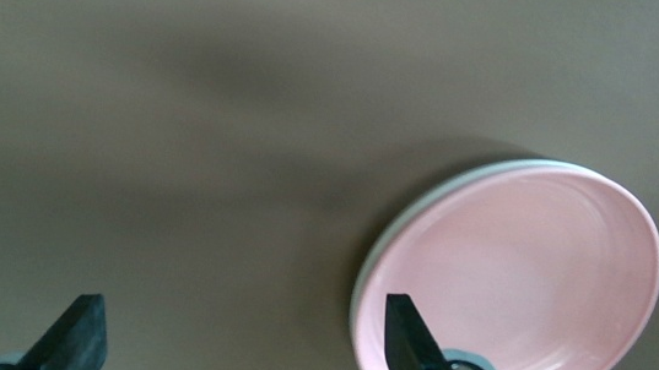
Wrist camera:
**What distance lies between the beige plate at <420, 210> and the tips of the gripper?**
Around 14.8 centimeters to the beige plate at <420, 210>.

